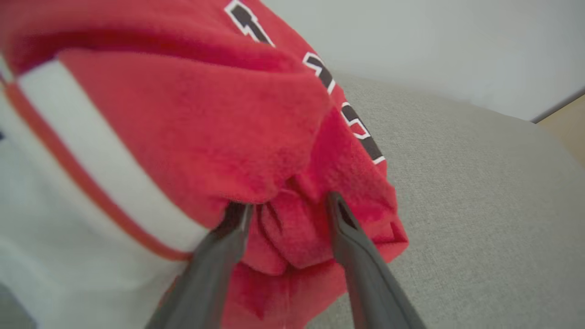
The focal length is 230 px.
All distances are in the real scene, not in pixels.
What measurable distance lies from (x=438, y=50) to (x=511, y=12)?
0.119m

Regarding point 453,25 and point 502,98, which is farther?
point 502,98

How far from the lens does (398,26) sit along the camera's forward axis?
13.24 inches

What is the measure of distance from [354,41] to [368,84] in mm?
162

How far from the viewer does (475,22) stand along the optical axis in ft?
1.115

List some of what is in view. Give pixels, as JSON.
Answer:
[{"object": "bright red jersey-like clothing", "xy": [192, 128]}, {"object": "light-grey fabric seat", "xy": [457, 206]}]

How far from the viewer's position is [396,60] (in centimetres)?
39.0

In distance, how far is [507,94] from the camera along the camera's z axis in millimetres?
485

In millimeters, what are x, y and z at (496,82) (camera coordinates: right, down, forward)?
(451, -219, 454)

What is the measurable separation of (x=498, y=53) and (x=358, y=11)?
31.2 centimetres

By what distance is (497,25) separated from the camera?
0.347 meters

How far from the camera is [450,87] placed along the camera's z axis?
1.498 ft

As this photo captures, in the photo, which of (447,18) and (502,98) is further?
(502,98)

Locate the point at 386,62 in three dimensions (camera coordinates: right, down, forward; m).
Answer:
(0.177, -0.218, 0.392)

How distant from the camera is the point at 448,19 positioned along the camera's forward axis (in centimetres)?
33.4

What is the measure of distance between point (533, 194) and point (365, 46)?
0.309 meters

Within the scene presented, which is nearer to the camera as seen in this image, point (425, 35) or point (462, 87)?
point (425, 35)

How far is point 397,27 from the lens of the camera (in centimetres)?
33.7
